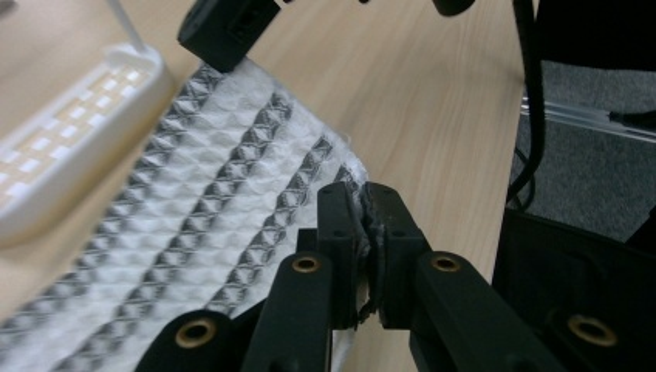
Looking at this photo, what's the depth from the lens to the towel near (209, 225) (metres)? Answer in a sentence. The camera sees the towel near (209, 225) at a depth of 0.182 m.
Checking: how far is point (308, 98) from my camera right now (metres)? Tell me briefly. Measured from the camera, point (308, 98) is 0.249 m away.
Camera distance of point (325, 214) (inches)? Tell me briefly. Point (325, 214) appears at a camera distance of 3.6 in.
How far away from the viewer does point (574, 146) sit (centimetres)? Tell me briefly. Point (574, 146) lies at roughly 102.4 cm from the camera.
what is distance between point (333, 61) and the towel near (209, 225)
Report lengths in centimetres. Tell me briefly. From point (333, 61) to the towel near (209, 225) it is 16.7 cm.
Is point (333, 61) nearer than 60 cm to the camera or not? Yes
